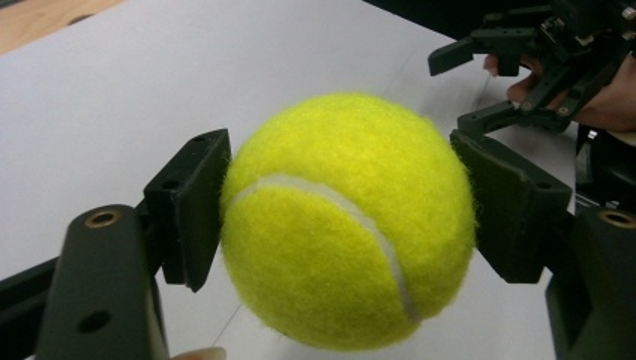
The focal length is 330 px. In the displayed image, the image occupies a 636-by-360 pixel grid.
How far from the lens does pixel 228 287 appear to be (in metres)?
0.202

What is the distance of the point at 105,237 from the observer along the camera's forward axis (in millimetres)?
66

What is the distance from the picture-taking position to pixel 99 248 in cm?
6.3

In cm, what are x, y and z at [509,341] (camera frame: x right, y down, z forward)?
(12.6, 10.6, 21.3)

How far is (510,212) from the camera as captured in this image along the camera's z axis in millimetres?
82

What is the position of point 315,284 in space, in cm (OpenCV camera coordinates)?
(-0.1, 2.4, 7.4)

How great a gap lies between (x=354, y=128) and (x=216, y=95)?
251 millimetres

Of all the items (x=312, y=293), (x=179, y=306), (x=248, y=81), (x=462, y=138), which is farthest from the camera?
(x=248, y=81)

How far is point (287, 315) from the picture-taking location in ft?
0.261

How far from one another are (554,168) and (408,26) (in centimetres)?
25.2

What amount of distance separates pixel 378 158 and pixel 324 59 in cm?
31.4

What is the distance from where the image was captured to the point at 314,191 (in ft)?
0.231

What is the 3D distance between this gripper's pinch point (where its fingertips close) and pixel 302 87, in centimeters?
23.3

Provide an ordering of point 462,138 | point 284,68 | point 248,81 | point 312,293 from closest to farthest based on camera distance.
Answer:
1. point 312,293
2. point 462,138
3. point 248,81
4. point 284,68

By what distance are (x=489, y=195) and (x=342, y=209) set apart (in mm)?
47

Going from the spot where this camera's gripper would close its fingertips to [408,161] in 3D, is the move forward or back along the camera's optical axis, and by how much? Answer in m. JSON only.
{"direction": "back", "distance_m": 0.034}

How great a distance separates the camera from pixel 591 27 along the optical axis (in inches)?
9.23

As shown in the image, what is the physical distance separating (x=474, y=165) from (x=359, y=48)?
324 millimetres

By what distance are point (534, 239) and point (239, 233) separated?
7.2 centimetres

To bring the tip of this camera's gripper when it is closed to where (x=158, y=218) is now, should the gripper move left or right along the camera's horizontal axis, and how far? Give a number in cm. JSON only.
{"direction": "left", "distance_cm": 4.2}

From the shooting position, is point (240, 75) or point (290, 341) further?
point (240, 75)

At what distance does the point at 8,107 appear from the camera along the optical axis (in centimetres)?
25.3

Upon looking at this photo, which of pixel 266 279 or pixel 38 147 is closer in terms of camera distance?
pixel 266 279

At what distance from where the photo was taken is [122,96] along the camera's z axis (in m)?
0.277

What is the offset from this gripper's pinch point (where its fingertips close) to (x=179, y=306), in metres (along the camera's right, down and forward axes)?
(-0.086, 0.079, 0.083)

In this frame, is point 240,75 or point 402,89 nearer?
point 240,75

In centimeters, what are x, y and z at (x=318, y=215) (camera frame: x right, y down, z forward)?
(0.0, 0.7, 7.0)
